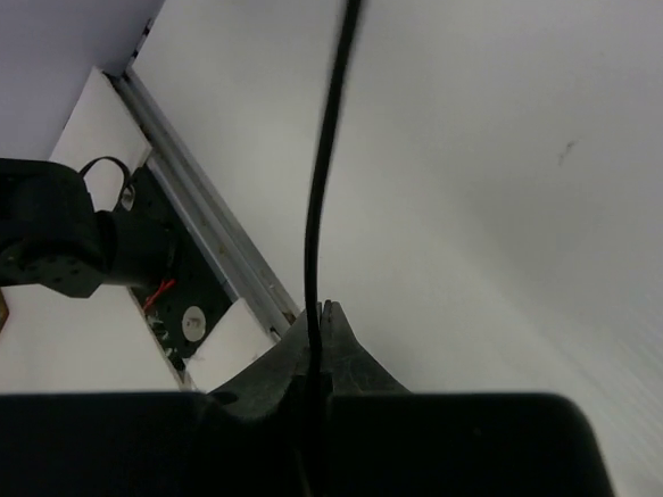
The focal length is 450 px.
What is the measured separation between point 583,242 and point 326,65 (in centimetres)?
21.7

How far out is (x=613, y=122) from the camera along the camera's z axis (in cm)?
21.7

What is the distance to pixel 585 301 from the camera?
8.51 inches

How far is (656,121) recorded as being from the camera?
207 millimetres

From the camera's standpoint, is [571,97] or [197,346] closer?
[571,97]

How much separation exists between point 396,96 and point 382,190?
0.06 meters

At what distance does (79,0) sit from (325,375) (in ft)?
1.86

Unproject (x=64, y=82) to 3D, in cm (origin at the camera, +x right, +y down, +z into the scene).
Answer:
(-31.8, -19.8, 53.9)

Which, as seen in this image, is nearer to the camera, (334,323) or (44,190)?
(334,323)

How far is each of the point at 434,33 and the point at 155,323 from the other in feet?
1.13

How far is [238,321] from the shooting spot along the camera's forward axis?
35.2 centimetres

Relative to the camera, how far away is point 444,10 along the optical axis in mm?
281

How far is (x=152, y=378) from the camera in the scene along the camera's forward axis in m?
0.42

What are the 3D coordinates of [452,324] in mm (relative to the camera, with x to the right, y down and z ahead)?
(69, 44, 255)

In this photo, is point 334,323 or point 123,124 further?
point 123,124

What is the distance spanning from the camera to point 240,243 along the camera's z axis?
0.37 metres

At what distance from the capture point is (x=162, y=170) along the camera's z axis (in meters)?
0.44
